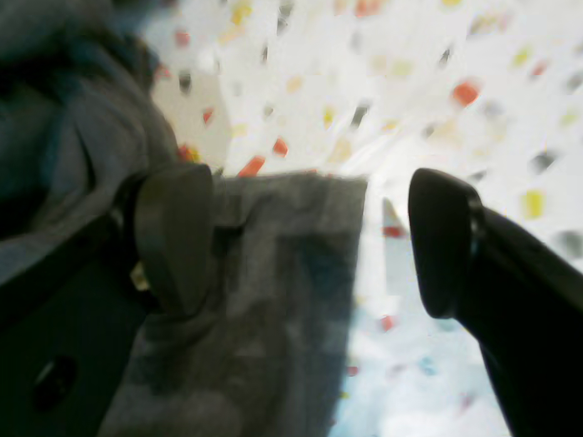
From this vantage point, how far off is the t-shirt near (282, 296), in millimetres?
162 millimetres
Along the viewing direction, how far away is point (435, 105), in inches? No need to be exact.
6 inches
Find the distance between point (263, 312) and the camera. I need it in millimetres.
163 millimetres
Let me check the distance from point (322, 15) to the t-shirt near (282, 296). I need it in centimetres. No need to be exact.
14 centimetres
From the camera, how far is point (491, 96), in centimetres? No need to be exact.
15 centimetres
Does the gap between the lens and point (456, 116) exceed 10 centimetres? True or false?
true
